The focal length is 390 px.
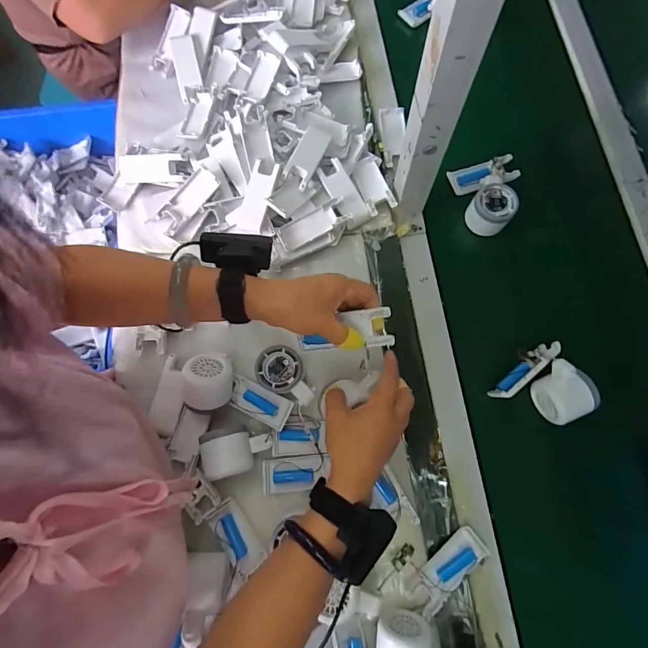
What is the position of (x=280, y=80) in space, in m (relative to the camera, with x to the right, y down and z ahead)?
(-0.067, -0.376, 0.595)

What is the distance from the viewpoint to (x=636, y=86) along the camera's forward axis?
107.0cm

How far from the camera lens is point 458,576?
0.449 meters

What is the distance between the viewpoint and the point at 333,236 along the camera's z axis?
54.7 centimetres

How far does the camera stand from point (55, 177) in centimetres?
74.6

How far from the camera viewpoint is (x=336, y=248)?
574mm

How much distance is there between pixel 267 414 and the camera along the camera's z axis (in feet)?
1.616

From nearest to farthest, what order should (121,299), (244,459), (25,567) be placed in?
(25,567) < (121,299) < (244,459)

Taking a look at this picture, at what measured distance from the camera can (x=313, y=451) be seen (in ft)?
1.613

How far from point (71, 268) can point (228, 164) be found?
29.1cm

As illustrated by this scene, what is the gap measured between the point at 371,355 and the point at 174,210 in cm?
34.4

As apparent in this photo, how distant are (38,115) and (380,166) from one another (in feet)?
2.123

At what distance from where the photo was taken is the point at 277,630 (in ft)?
0.975

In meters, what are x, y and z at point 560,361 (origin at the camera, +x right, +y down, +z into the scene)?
(0.282, 0.044, 0.461)

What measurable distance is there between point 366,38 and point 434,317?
1.633 ft

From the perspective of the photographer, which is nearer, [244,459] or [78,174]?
[244,459]

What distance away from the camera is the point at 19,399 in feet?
0.772

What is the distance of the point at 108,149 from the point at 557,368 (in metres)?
0.876

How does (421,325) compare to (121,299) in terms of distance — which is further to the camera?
(421,325)

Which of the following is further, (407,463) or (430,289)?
(430,289)

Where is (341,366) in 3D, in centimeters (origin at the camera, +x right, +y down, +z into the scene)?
(2.2, 5.4, 49.4)

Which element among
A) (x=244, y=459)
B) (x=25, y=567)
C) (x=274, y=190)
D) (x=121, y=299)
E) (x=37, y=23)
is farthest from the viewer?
(x=37, y=23)

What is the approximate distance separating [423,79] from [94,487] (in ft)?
1.451
